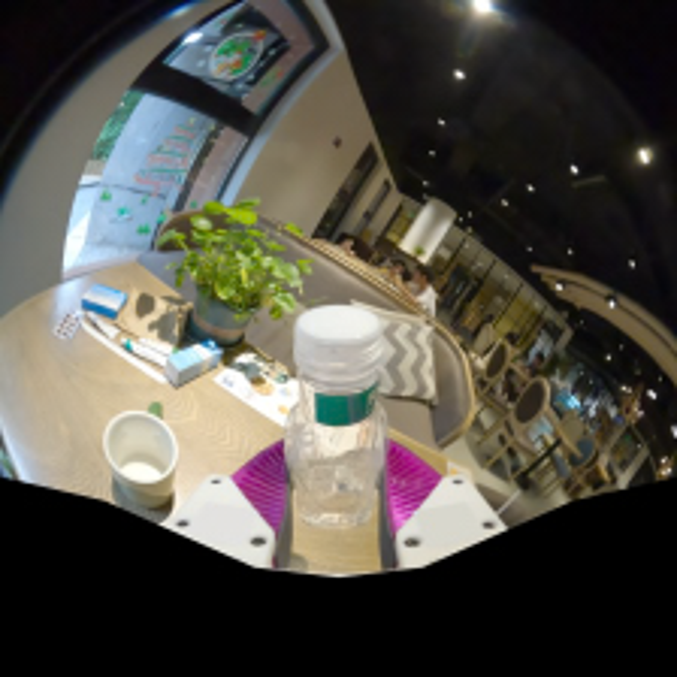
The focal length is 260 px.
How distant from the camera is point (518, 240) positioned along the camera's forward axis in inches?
178.63

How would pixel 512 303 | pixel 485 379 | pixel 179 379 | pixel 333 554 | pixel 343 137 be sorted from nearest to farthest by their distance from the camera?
1. pixel 333 554
2. pixel 179 379
3. pixel 343 137
4. pixel 485 379
5. pixel 512 303

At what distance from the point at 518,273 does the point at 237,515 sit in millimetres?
6605

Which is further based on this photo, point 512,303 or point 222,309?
point 512,303

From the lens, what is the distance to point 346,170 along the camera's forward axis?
9.431ft

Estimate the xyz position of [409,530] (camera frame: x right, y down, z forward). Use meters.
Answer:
(0.024, 0.064, 0.068)

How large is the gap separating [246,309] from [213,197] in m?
1.539

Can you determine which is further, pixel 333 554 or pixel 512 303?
pixel 512 303

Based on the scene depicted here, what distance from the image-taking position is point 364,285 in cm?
144.5

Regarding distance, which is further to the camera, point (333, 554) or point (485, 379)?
point (485, 379)

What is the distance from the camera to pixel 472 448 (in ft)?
7.438

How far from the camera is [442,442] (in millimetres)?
1058

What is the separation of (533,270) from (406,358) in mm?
5519

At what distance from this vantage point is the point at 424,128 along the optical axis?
2627 mm

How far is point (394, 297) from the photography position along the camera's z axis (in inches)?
57.94

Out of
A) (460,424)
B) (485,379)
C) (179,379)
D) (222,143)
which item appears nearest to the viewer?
(179,379)

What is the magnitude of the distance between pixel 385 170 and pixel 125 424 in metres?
5.218

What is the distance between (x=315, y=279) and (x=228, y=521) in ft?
4.741

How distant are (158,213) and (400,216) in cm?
573.2

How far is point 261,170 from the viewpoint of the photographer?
1.565 metres

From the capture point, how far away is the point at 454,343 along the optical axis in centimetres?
142.6

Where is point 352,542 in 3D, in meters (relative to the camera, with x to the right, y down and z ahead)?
(0.020, 0.309, 0.308)

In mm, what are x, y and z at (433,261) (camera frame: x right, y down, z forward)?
(2139, -1724, 5549)
